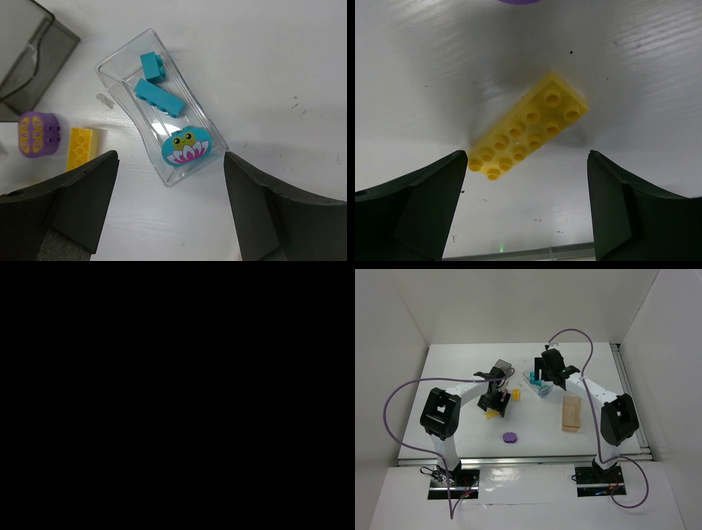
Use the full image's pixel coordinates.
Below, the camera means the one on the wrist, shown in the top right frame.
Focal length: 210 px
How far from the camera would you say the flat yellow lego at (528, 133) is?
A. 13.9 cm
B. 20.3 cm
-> A. 13.9 cm
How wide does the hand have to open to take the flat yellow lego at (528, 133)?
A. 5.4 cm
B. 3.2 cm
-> B. 3.2 cm
